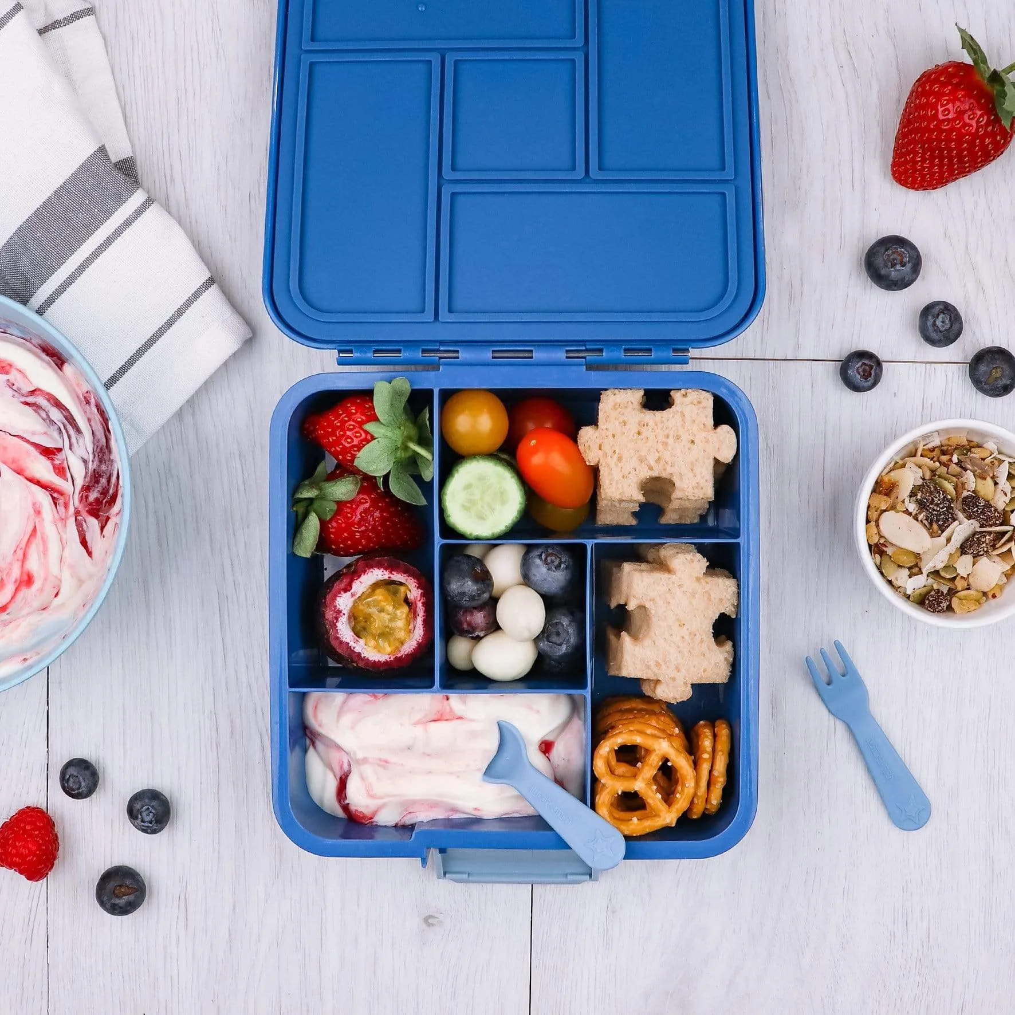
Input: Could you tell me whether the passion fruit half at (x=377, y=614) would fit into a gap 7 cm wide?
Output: Yes.
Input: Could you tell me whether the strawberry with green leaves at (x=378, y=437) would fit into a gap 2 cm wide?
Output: No.
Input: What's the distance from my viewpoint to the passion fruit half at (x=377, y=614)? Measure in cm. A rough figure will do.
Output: 47 cm.
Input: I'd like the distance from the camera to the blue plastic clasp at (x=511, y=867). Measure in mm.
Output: 496 mm.
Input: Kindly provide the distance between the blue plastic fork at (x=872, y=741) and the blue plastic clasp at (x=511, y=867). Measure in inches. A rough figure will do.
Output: 6 in.
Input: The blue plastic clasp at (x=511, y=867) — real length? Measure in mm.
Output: 61 mm.
